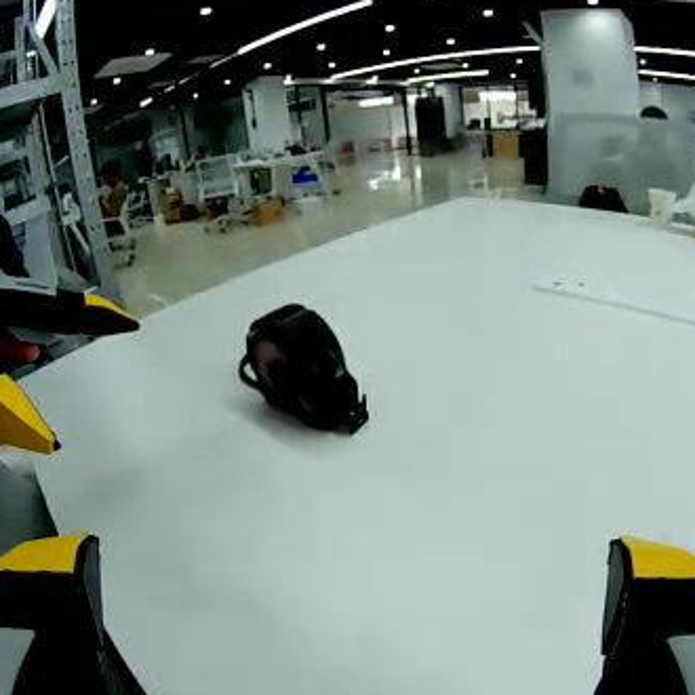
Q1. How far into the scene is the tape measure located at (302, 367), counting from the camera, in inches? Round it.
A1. 13 in.

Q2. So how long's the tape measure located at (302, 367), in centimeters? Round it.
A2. 12 cm.

